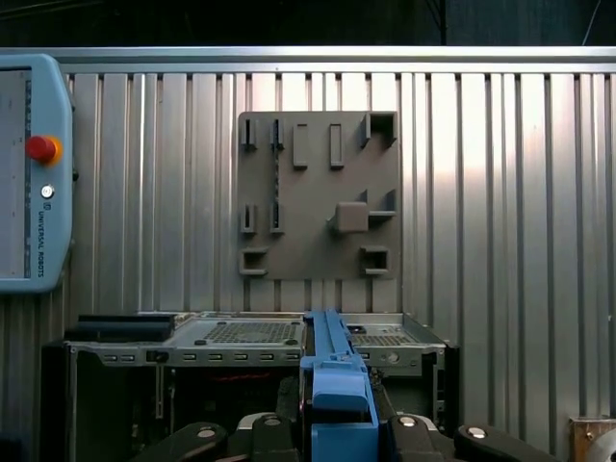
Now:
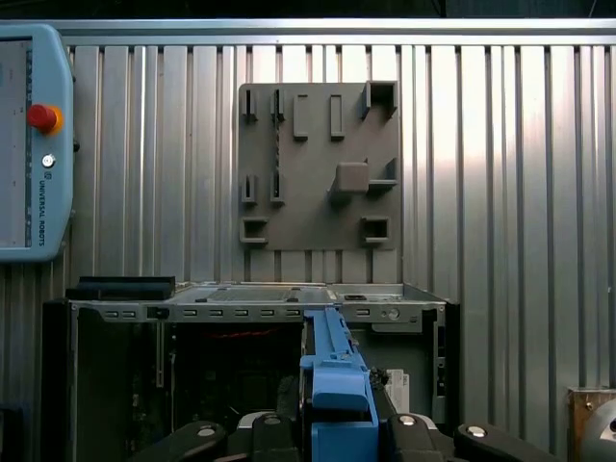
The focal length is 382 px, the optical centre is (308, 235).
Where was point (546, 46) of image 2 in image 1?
[546, 74]
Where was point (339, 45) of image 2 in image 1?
[338, 73]
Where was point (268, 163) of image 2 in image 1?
[267, 192]
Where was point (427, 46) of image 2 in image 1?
[427, 74]
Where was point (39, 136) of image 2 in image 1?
[38, 166]
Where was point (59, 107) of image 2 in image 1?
[58, 138]
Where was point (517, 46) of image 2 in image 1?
[517, 74]
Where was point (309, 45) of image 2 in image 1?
[309, 73]
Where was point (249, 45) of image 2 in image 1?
[249, 73]
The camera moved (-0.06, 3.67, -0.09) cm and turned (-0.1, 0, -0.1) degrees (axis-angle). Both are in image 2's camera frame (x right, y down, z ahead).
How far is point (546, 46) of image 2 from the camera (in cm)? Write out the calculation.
Match in image 1: (546, 74)
Lens distortion: small
Corrected for the turn = (546, 74) rotated by (0.1, 0, 0.1) degrees = (546, 74)
Shift in y = 74 - 46 = 28 px
Pixels from centre = 74 - 235 = -161 px
Depth = (focal length · move down - pixels from centre · move ahead) / shift = (382 · 3.67 - (-161) · (-0.09)) / 28 = (1401.94 - 14.49) / 28 = 1387.45 / 28 = 49.6 cm
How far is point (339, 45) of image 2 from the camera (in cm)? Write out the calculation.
Match in image 1: (338, 73)
Lens distortion: small
Corrected for the turn = (338, 73) rotated by (0.1, 0, 0.1) degrees = (338, 72)
Shift in y = 72 - 45 = 27 px
Pixels from centre = 72 - 235 = -163 px
Depth = (focal length · move down - pixels from centre · move ahead) / shift = (382 · 3.67 - (-163) · (-0.09)) / 27 = (1401.94 - 14.67) / 27 = 1387.27 / 27 = 51.4 cm
